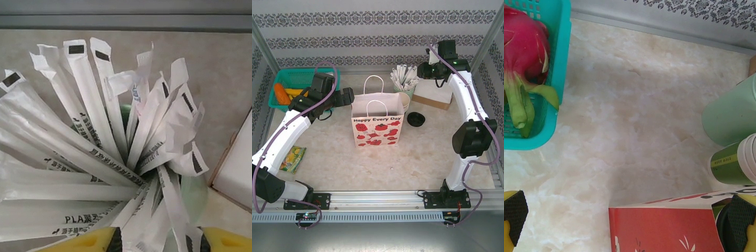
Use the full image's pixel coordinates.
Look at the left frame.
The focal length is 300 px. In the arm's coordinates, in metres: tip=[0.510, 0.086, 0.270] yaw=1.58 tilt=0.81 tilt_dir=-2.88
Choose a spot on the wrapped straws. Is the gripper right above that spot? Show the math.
Wrapped straws: at (104, 148)
Where the gripper would land: (215, 234)
Offset right in the image ≈ -0.073 m
Offset up in the image ≈ 0.066 m
Image right, in the arm's axes = (cos(yaw), sin(yaw)) = (cos(1.58), sin(1.58)) = (-0.009, 1.000)
Image up, in the arm's axes = (-sin(yaw), cos(yaw)) = (-1.000, -0.009)
Move = offset right × image right + offset up × image up = -0.073 × (-0.009, 1.000) + 0.066 × (-1.000, -0.009) = (-0.065, -0.074) m
Target = tip + move = (0.510, 0.086) + (-0.065, -0.074) = (0.445, 0.012) m
Distance to move = √((-0.065)² + (-0.074)²) = 0.098 m
Lined up (within 0.02 m)? 0.098 ≥ 0.02, so no
